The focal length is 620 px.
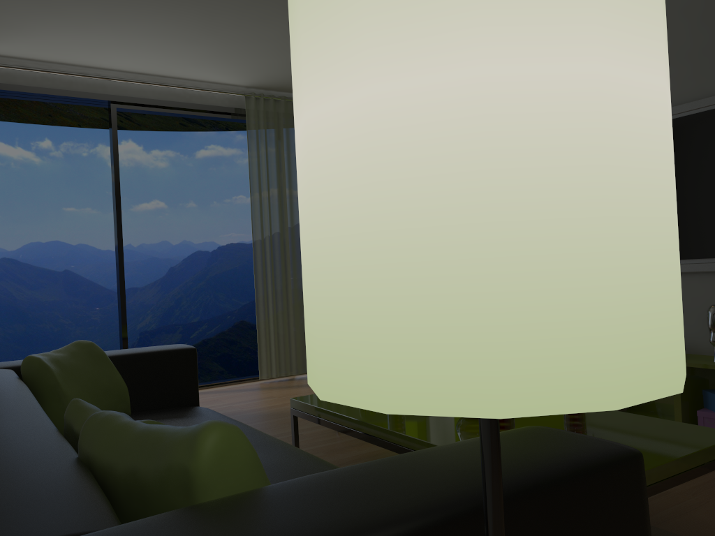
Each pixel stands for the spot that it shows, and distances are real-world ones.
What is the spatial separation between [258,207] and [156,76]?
4.47ft

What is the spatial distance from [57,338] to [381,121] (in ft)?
36.9

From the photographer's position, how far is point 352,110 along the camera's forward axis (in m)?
0.39

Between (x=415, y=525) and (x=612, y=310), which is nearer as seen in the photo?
(x=612, y=310)

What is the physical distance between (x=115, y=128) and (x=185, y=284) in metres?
6.47

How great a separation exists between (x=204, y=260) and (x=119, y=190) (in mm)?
6373

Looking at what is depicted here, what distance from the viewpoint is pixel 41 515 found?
85 centimetres

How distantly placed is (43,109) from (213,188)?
3.05 meters

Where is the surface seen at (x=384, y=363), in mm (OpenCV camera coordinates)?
(16, 58, 376)

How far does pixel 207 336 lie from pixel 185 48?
7.55 meters

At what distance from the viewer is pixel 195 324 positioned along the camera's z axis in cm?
1130

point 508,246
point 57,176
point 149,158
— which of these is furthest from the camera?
point 149,158

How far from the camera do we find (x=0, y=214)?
9941mm

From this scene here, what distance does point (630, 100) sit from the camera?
0.37 meters

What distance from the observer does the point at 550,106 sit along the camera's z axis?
35 cm

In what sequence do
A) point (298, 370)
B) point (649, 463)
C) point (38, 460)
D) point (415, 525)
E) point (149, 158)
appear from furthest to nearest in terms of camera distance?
point (149, 158) → point (298, 370) → point (649, 463) → point (38, 460) → point (415, 525)

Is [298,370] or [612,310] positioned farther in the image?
[298,370]

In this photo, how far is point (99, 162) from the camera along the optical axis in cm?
1079

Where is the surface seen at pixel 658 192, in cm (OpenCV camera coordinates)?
(19, -5, 39)

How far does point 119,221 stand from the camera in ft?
16.6

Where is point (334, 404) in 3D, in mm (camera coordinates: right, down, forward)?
(-105, 616, 2792)

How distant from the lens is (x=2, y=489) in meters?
0.96

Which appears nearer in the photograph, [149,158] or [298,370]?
[298,370]
